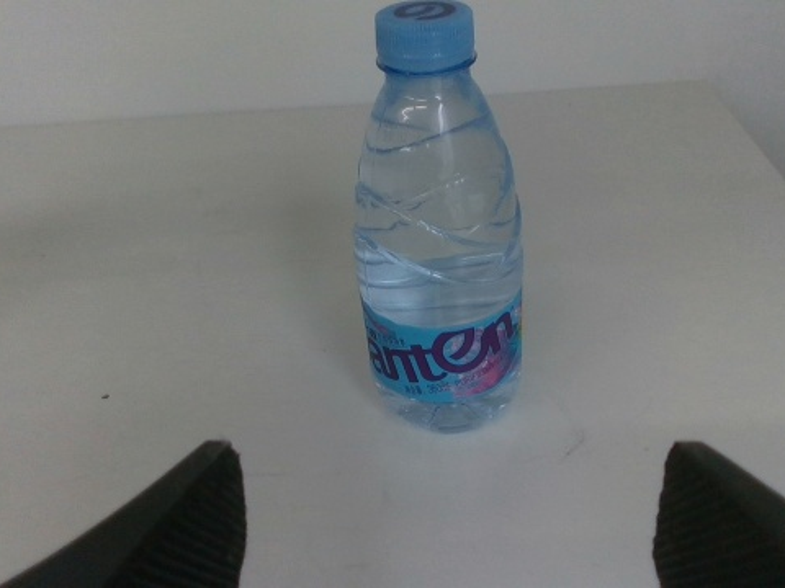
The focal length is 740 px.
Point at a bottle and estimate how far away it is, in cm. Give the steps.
Pixel: (437, 203)
Opposite edges: (357, 216), (519, 216)
Apparent size = 519 - 357 = 162 px
Actual size ≈ 6.0 cm
Depth = focal length × actual size / apparent size = 740 × 6.0 / 162 = 27.4 cm
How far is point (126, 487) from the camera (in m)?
0.31
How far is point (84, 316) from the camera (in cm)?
40.8
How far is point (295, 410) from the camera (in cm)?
34.0
